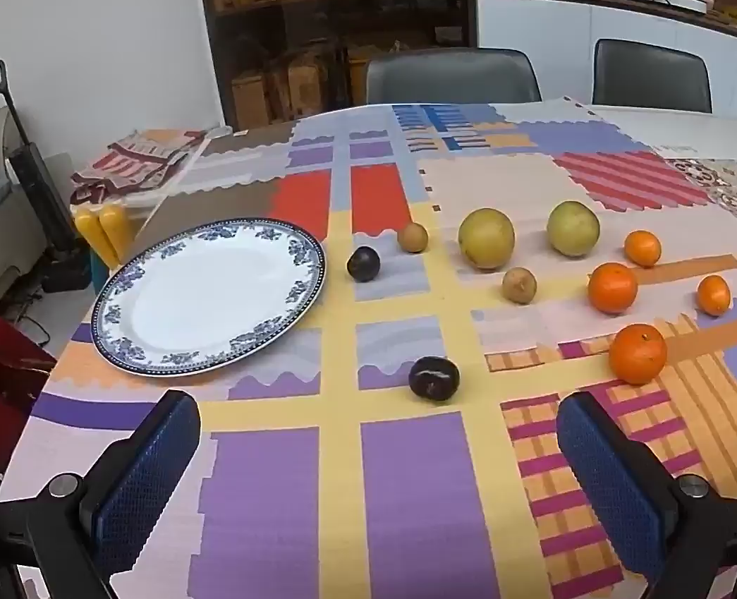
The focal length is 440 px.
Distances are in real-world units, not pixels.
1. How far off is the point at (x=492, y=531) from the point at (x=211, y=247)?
approx 36.0 centimetres
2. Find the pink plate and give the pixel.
I don't see the pink plate anywhere in the frame.
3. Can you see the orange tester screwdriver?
No
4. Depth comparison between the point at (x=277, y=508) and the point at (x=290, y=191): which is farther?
That's the point at (x=290, y=191).
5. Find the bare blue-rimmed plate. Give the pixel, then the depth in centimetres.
(x=210, y=297), 35.9 centimetres
